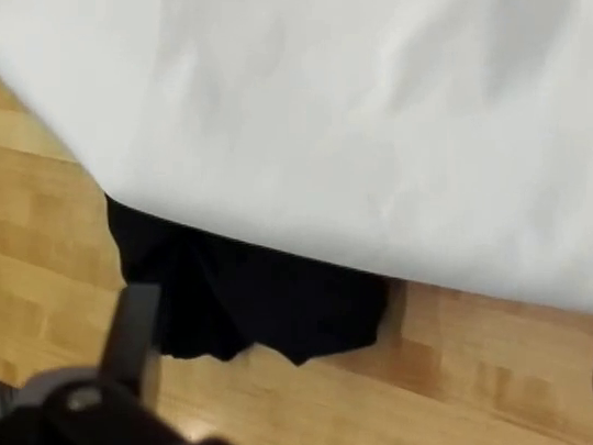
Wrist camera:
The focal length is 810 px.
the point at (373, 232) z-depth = 13.4 inches
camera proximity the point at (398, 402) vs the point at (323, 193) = the point at (323, 193)
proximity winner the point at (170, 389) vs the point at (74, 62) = the point at (74, 62)
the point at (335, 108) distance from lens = 13.8 inches
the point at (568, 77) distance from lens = 13.1 inches
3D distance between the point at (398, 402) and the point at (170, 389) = 6.0 inches
